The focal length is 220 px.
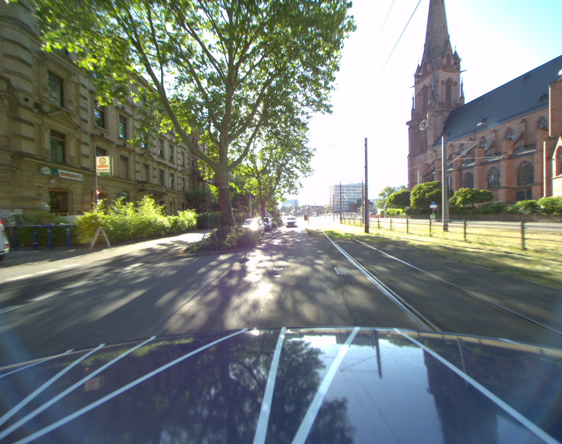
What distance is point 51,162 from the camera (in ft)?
45.7

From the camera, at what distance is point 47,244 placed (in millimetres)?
11121

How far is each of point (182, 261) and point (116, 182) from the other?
16922mm

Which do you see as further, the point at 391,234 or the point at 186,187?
the point at 186,187

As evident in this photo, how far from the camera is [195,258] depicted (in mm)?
8407

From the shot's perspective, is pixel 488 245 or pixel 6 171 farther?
pixel 6 171

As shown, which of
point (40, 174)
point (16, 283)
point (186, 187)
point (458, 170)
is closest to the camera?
point (16, 283)

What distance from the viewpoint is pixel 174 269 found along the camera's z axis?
684 centimetres

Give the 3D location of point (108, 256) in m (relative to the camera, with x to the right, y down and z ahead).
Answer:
(-7.17, 1.43, 9.18)

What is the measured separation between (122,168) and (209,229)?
10.1 m

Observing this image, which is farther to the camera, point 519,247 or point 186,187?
point 186,187

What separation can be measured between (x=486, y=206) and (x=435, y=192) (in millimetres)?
10636

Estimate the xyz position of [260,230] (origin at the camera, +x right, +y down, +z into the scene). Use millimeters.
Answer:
(-1621, 645, 17213)

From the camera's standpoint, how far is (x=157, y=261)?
8.13 m

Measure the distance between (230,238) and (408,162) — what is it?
262 ft

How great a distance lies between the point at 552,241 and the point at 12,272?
17300mm

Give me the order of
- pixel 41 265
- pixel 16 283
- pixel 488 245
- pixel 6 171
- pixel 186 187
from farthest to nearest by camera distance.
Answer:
pixel 186 187
pixel 6 171
pixel 41 265
pixel 488 245
pixel 16 283

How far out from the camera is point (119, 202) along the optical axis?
2015 cm

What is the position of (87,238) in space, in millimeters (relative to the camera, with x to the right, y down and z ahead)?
(-9554, 810, 10892)

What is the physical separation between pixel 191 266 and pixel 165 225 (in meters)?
10.7

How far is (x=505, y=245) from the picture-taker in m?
6.80

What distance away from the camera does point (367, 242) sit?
28.4 ft

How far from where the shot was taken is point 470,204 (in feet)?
117
